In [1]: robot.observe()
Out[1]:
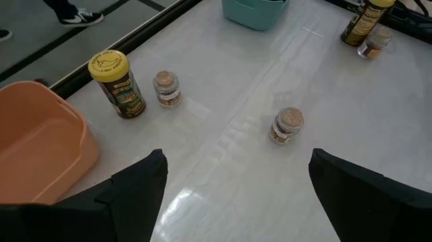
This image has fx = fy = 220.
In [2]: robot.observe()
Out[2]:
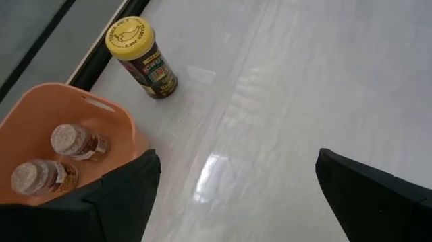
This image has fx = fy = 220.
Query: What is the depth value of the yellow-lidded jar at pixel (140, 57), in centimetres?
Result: 23.0 centimeters.
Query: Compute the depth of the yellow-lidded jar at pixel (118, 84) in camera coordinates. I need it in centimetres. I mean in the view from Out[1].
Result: 29.6 centimeters.
